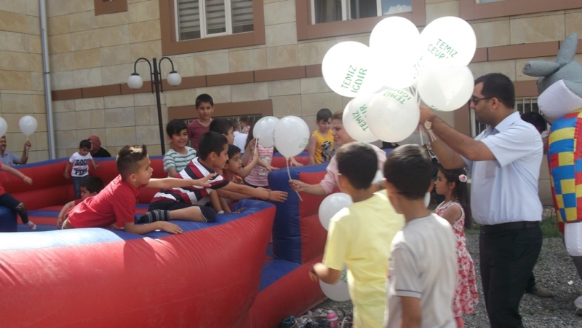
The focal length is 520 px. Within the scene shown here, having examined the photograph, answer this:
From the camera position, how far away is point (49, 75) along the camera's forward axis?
39.7ft

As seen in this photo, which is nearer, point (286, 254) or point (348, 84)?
point (348, 84)

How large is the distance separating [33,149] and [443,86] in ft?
37.1

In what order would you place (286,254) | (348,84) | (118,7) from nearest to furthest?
1. (348,84)
2. (286,254)
3. (118,7)

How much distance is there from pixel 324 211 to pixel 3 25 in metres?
10.9

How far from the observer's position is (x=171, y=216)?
3.54 meters

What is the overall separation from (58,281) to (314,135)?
4667 mm

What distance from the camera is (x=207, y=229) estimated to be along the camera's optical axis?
333cm

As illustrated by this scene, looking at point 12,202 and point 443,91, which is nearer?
point 443,91

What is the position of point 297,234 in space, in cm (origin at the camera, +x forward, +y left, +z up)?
(474, -6, -64)

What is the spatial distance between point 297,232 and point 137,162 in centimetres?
192

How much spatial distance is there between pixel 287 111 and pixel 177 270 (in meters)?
7.28

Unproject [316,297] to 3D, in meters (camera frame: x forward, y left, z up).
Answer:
(4.96, -0.24, -1.27)

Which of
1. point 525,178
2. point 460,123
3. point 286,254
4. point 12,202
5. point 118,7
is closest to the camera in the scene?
point 525,178

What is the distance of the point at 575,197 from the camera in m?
4.12

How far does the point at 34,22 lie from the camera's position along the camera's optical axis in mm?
11961

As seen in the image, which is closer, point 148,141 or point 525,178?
point 525,178

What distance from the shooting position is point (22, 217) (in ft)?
21.6

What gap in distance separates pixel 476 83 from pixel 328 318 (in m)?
2.18

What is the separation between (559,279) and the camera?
538 centimetres

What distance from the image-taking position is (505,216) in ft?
9.70

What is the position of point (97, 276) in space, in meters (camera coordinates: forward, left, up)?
(2.68, 0.99, -0.58)

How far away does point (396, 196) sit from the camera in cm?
204
